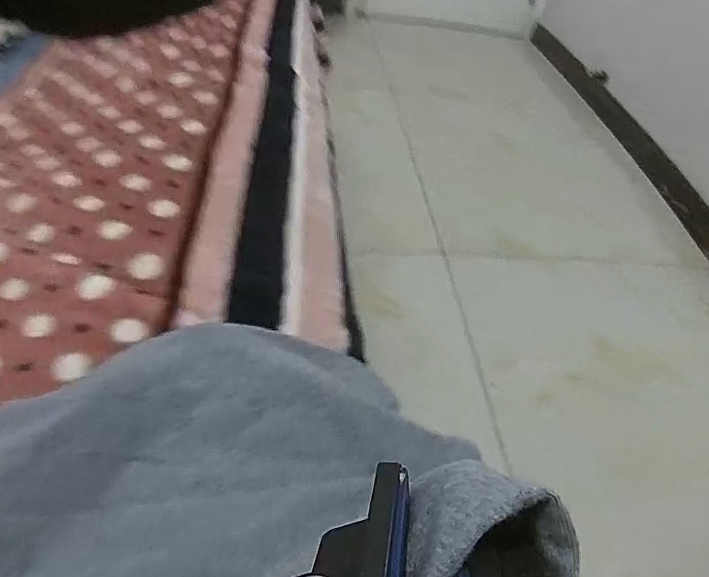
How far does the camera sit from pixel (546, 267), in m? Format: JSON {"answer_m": 1.202}
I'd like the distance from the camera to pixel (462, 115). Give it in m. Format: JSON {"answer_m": 1.702}
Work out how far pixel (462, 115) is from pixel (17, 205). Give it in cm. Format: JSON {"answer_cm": 152.7}
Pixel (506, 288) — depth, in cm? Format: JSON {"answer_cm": 114.3}
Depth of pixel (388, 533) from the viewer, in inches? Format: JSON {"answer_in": 3.4}
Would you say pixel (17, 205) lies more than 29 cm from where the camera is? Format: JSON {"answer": true}
